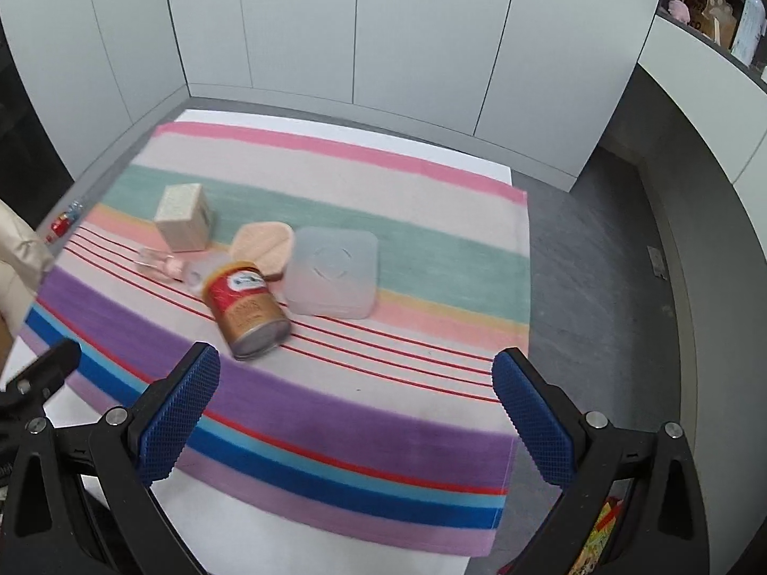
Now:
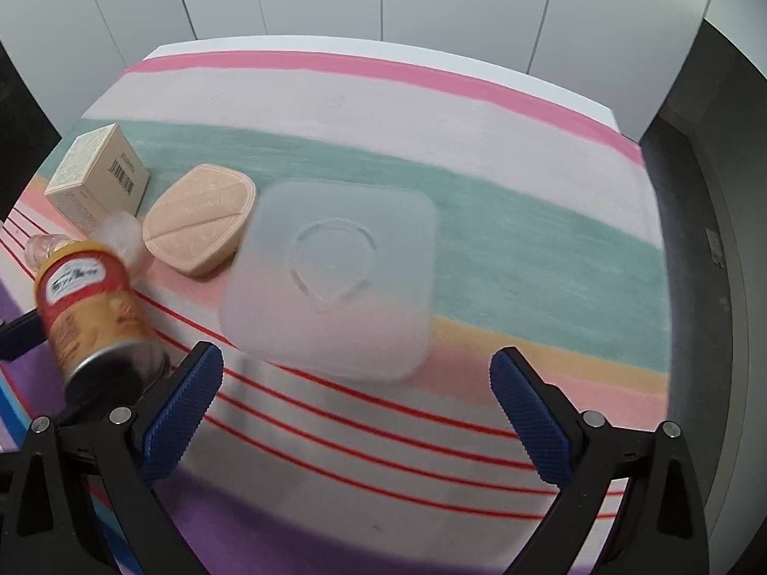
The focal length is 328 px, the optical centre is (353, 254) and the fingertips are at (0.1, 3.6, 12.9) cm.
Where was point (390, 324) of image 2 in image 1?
[358, 289]
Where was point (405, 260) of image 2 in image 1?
[364, 262]
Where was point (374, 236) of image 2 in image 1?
[349, 252]
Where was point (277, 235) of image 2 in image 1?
[305, 252]
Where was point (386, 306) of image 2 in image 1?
[356, 281]
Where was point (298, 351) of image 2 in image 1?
[319, 303]
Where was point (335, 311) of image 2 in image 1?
[334, 284]
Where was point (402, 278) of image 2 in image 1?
[363, 269]
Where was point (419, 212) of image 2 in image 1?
[370, 242]
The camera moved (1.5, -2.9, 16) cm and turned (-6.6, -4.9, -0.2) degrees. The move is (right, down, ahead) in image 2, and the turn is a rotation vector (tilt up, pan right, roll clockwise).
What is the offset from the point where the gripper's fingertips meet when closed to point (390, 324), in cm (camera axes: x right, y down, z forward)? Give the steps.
In image 1: (358, 289)
Lens distortion: small
With the camera's turn undone = (358, 289) rotated by (6.6, 4.9, 0.2) degrees = (386, 251)
Shift in y = 251 - 324 = -73 px
Pixels from centre = 251 - 254 = -3 px
Depth = (focal length · move down - pixels from centre · move ahead) / shift = (328 · (-2.9) - (-3) · 16) / (-73) = (-951.2 - (-48)) / (-73) = -903.2 / (-73) = 12.4 cm
Right of the camera = (x - centre x) · depth / focal length = (390 - 353) · 12.4 / 328 = 1.4 cm
Down from the camera = (y - centre y) · depth / focal length = (324 - 254) · 12.4 / 328 = 2.6 cm
Offset = (right, down, depth) - fingertips = (1.4, 2.6, 12.4) - (0.1, 3.6, 12.9) = (1.3, -1.0, -0.5) cm
If I closed now, would that point be between the fingertips? maybe
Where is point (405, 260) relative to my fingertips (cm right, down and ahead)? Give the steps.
In image 1: (364, 262)
Lens distortion: small
With the camera's turn undone = (364, 262) rotated by (6.6, 4.9, 0.2) degrees = (392, 224)
Shift in y = 224 - 260 = -36 px
Pixels from centre = 224 - 254 = -30 px
Depth = (focal length · move down - pixels from centre · move ahead) / shift = (328 · (-2.9) - (-30) · 16) / (-36) = (-951.2 - (-480)) / (-36) = -471.2 / (-36) = 13.1 cm
Right of the camera = (x - centre x) · depth / focal length = (405 - 353) · 13.1 / 328 = 2.1 cm
Down from the camera = (y - centre y) · depth / focal length = (260 - 254) · 13.1 / 328 = 0.2 cm
Offset = (right, down, depth) - fingertips = (2.1, 0.2, 13.1) - (0.1, 3.6, 12.9) = (2.0, -3.4, 0.2) cm
If I closed now, would that point be between the fingertips? no
